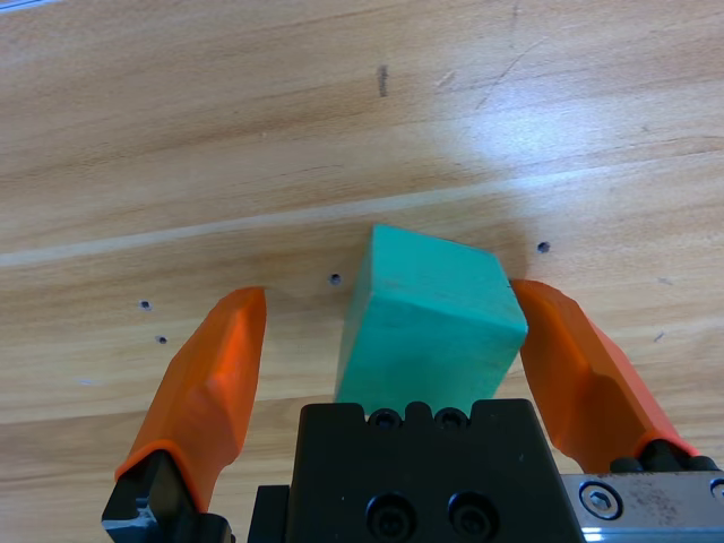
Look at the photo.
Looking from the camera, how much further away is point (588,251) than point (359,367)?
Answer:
2.6 cm.
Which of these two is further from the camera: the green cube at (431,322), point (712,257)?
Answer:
Point (712,257).
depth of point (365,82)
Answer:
11.8 cm.
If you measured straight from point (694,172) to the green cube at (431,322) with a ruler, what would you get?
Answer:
9.1 cm.
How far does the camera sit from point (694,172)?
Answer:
12.6 cm.
